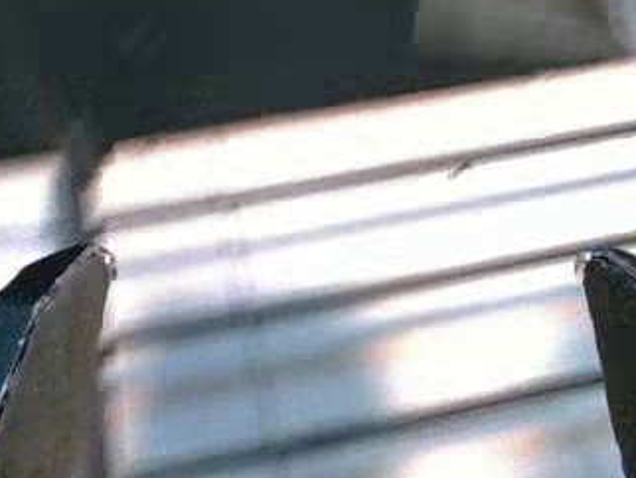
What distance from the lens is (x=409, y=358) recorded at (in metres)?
0.790

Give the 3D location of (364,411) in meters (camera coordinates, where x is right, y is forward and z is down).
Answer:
(0.043, 0.769, 0.159)

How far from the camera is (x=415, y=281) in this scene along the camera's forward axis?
2.673 feet

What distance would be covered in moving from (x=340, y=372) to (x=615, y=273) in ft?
2.253

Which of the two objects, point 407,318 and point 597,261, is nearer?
point 597,261

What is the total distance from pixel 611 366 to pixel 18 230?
76.9 centimetres

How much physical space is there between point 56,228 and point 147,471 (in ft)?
0.809

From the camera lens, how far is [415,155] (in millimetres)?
865

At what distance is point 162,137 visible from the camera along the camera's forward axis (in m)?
0.843

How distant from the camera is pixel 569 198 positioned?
2.842 feet

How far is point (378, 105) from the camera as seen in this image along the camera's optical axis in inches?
34.56

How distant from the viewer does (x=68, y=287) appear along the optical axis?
83 millimetres

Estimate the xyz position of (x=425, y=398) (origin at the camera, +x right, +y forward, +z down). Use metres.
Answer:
(0.101, 0.778, 0.148)

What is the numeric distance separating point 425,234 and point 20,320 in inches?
30.52

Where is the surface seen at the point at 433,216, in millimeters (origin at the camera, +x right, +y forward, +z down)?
(121, 852, -25)

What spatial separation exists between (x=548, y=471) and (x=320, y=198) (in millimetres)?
339

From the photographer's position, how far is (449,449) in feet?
2.505

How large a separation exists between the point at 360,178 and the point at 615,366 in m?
0.755

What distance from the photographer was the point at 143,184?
0.828 metres

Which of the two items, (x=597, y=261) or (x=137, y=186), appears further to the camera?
(x=137, y=186)
